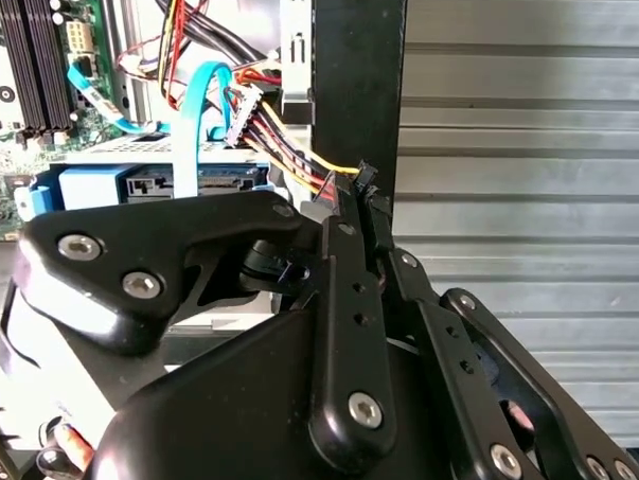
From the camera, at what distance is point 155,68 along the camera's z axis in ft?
1.016

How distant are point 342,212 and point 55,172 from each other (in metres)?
0.155

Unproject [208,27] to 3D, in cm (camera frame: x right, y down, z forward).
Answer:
(-7.1, -13.7, 26.6)

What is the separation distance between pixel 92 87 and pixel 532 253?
0.390 metres

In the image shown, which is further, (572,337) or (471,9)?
(572,337)

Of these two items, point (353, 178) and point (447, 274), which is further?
point (447, 274)

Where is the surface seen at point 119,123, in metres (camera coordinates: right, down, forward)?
(-0.134, -0.078, 0.278)

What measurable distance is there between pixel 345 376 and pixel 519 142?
0.349 meters

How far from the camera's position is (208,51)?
1.024ft

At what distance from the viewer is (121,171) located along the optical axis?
203 millimetres

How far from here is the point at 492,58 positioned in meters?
0.332

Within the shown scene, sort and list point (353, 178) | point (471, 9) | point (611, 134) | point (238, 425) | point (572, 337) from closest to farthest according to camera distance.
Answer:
point (238, 425)
point (353, 178)
point (471, 9)
point (611, 134)
point (572, 337)

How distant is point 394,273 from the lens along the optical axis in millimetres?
120

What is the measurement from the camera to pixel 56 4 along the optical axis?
0.287 metres

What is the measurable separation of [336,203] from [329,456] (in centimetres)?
9.4

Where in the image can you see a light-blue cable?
(184, 111)

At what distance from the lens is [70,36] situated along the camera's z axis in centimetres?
29.5

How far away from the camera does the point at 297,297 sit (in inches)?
4.44
